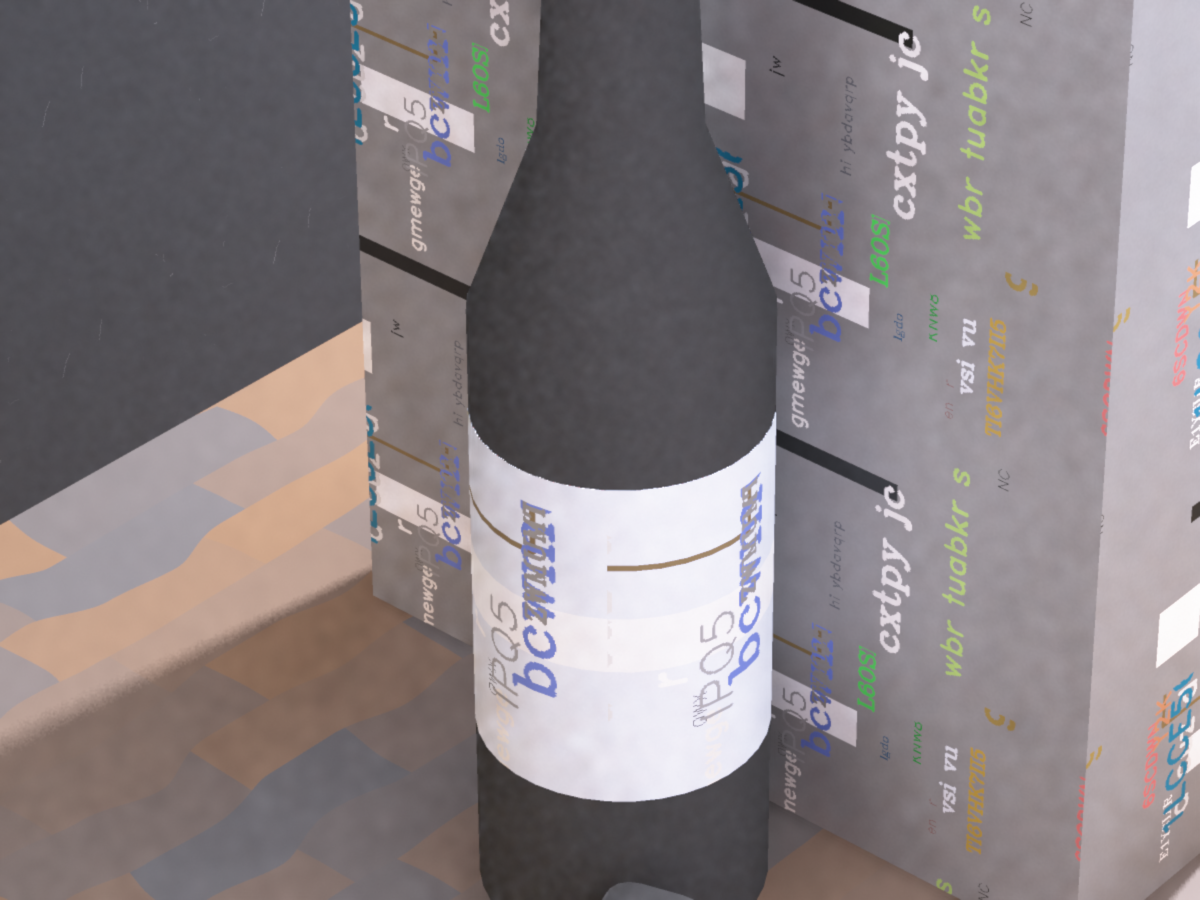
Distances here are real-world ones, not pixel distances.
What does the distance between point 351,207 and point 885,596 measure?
239 millimetres

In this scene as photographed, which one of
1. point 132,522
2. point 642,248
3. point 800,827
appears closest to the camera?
point 642,248

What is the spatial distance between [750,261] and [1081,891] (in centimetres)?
15.2

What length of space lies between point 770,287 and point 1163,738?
12.9 centimetres

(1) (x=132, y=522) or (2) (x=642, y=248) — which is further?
(1) (x=132, y=522)

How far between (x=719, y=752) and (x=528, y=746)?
0.04m

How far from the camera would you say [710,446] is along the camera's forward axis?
3.109 ft

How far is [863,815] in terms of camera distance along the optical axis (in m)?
1.03

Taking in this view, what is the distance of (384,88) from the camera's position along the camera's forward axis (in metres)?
1.03

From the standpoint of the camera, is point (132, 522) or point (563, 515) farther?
point (132, 522)

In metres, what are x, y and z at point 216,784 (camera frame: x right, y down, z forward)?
(-0.081, 0.071, 1.060)

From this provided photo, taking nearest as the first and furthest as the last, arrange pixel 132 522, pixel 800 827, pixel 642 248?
1. pixel 642 248
2. pixel 800 827
3. pixel 132 522

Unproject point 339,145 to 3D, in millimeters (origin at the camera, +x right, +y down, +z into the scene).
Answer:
(-61, -72, 1176)

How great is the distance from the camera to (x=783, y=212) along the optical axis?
38.18 inches

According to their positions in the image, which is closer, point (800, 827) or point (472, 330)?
point (472, 330)

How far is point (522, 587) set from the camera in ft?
3.18

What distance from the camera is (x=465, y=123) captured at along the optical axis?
102.1 cm

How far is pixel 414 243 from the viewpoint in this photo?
105.0 centimetres

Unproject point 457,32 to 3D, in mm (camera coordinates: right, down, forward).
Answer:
(-29, -85, 1010)

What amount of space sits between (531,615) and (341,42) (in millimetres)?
234

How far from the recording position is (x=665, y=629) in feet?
3.17

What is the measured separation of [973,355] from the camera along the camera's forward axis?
3.123 ft
